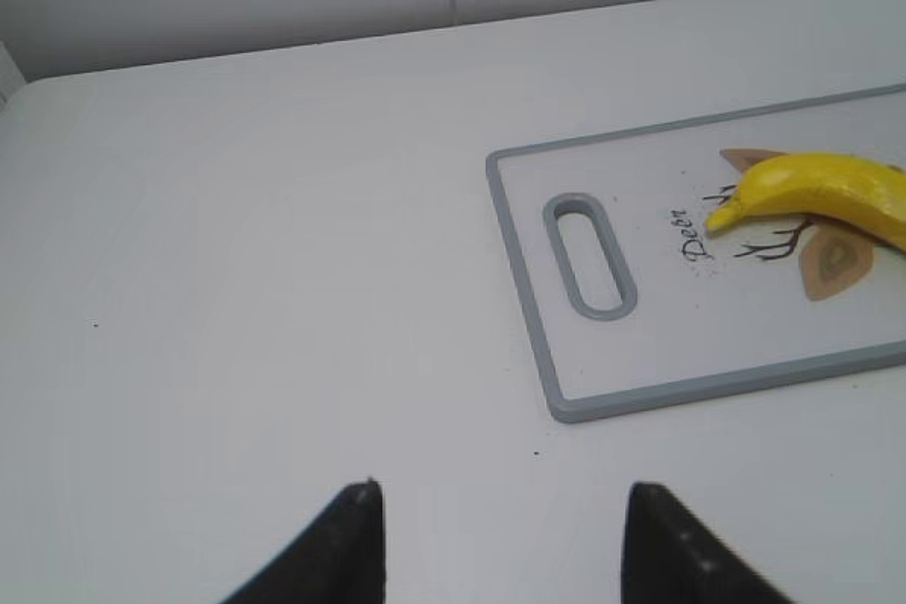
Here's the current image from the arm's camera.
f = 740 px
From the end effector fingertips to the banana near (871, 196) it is 39.4 centimetres.
